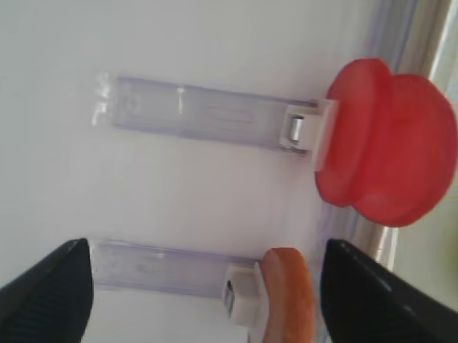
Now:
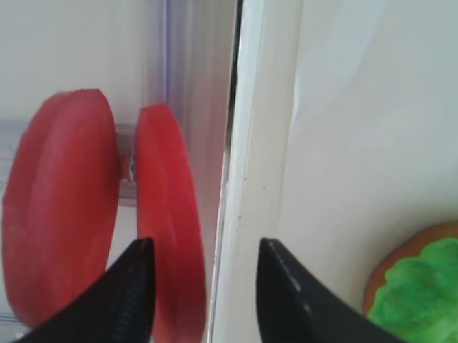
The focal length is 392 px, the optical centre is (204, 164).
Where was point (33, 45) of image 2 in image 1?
[283, 44]
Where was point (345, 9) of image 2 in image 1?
out of view
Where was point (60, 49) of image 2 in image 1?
[300, 47]
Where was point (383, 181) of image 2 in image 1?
out of view
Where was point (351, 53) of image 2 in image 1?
out of view
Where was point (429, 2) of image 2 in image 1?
out of view
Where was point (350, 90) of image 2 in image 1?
out of view
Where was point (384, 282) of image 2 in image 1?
out of view
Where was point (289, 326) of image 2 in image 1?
on the gripper
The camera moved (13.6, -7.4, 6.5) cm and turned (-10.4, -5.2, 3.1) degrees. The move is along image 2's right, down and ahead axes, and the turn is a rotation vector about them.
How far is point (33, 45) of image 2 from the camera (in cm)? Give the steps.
In image 1: (283, 44)
Lens distortion: small
Without the rotation = (283, 44) rotated by (10.4, 5.2, -3.1) degrees = (319, -49)
Disparity in x = 319 − 33 = 286 px
Pixels from centre = 319 − 204 = 115 px
Depth = (focal length × move right − pixels from centre × move ahead) ÷ disparity = (392 × 13.6 − 115 × 6.5) ÷ 286 = (5331.2 − 747.5) ÷ 286 = 4583.7 ÷ 286 = 16.0 cm
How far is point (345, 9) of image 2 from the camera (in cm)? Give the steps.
In image 1: out of view, so can't triangulate
Depth ≈ 14.9 cm
